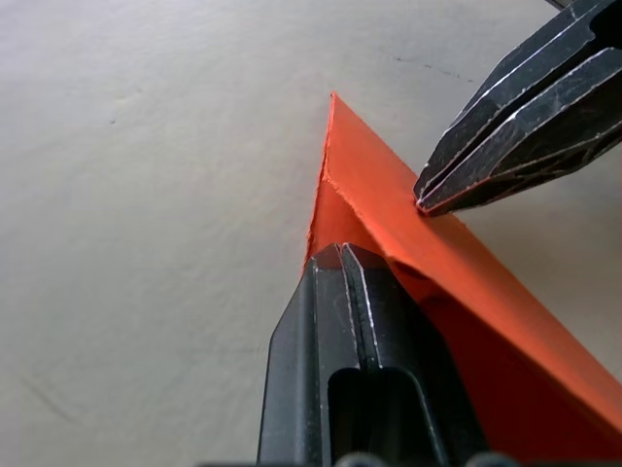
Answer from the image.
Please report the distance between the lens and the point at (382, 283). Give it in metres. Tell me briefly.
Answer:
0.071 m, roughly.
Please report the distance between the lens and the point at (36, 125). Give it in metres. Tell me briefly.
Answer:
0.122 m, roughly.
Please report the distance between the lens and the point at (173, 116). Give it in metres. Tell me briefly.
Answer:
0.127 m, roughly.
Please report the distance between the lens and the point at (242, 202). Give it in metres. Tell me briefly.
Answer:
0.112 m, roughly.
